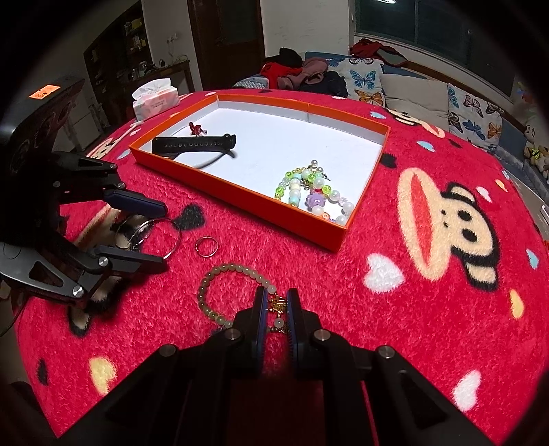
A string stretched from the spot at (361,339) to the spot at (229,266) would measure 10.0 cm.
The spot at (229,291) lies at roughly 13.3 cm from the camera.
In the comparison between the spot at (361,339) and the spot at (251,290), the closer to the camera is the spot at (361,339).
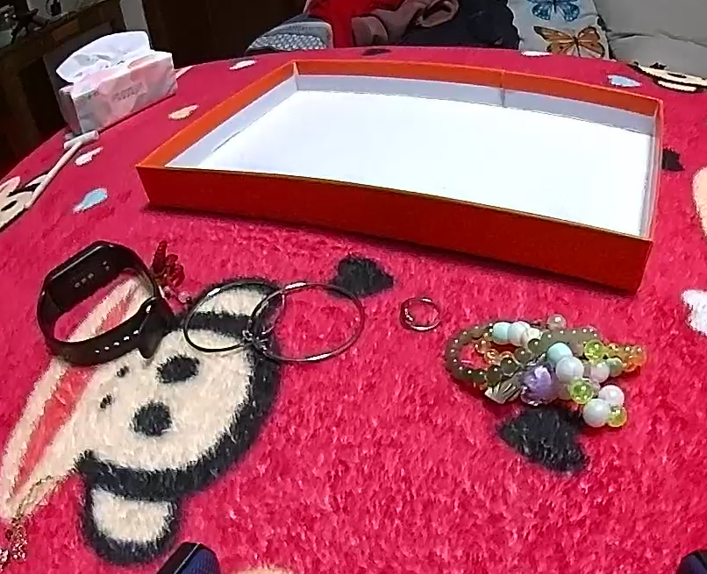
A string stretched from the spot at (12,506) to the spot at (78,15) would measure 255.8 cm.
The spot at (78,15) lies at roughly 201.5 cm from the camera.
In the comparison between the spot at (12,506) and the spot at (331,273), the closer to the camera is the spot at (12,506).
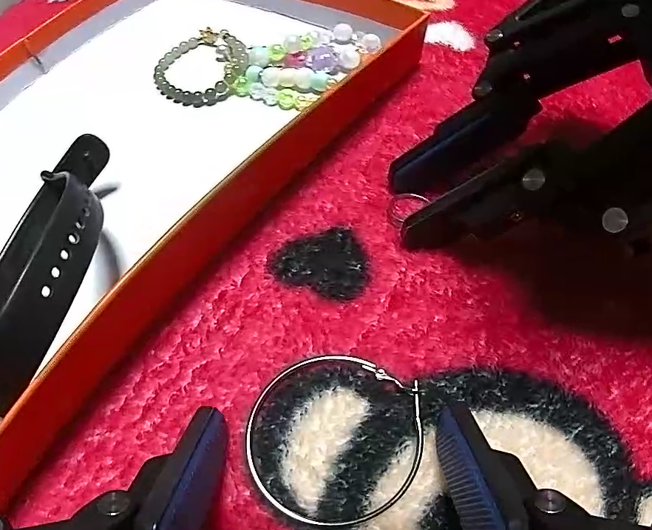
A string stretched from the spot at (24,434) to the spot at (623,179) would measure 17.6 cm.
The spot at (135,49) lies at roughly 22.3 cm from the camera.
